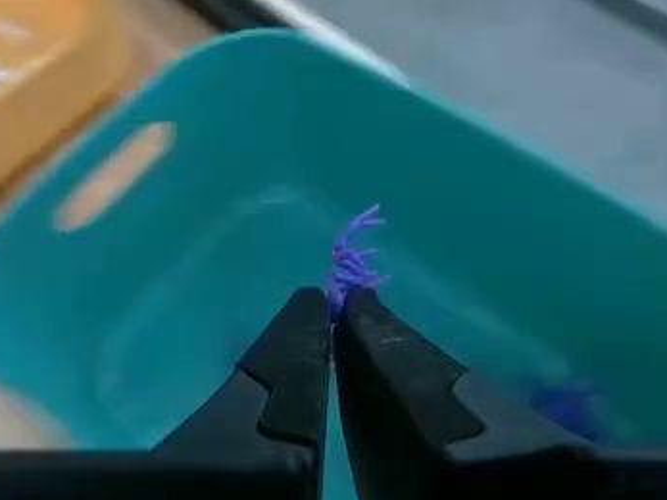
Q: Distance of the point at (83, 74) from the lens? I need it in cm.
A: 26.5 centimetres
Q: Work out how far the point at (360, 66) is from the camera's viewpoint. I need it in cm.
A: 19.6 centimetres
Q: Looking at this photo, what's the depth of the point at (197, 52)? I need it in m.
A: 0.199 metres
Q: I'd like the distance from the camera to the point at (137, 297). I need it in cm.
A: 23.7 centimetres
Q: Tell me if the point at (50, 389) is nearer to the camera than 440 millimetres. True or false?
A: true
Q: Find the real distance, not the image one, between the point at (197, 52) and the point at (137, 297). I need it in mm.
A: 96 millimetres
